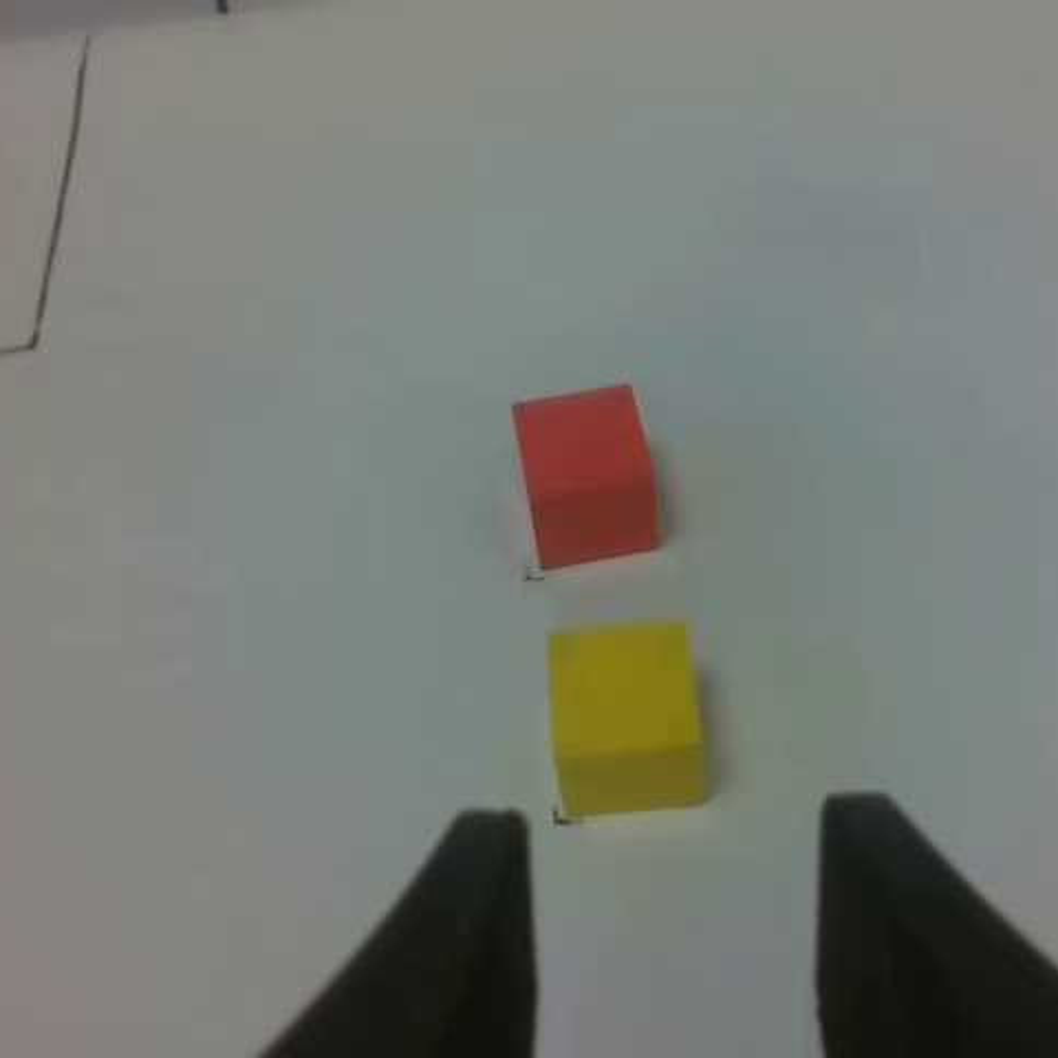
Prompt: I'd like to know the width of the loose yellow block seen at <627, 715>.
A. 4.0 centimetres
B. 8.6 centimetres
C. 1.9 centimetres
Response: A

Prompt: Say the depth of the loose yellow block seen at <627, 715>.
A. 7.6 centimetres
B. 12.8 centimetres
C. 35.9 centimetres
D. 21.4 centimetres
Response: C

Prompt: Give an estimate of the distance between the loose yellow block seen at <627, 715> and the loose red block seen at <587, 472>.
A. 5.6 centimetres
B. 8.8 centimetres
Response: B

Prompt: How far away from the viewer does the loose red block seen at <587, 472> sit?
A. 20.3 centimetres
B. 84.2 centimetres
C. 41.3 centimetres
Response: C

